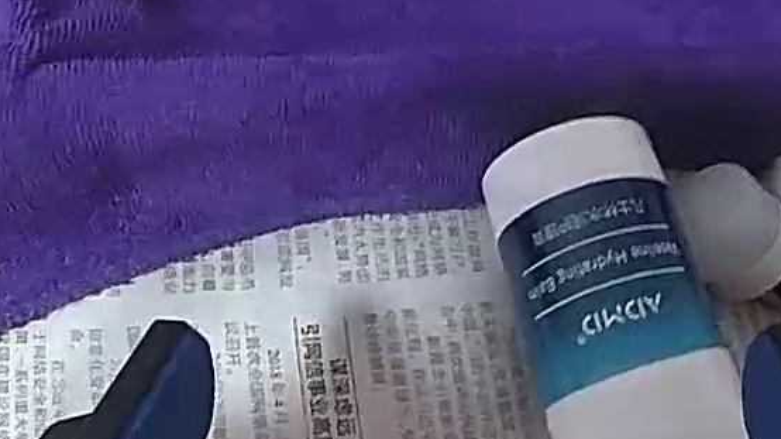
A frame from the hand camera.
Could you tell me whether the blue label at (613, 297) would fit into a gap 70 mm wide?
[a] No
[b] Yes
b
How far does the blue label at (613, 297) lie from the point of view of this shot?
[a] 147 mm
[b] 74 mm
a
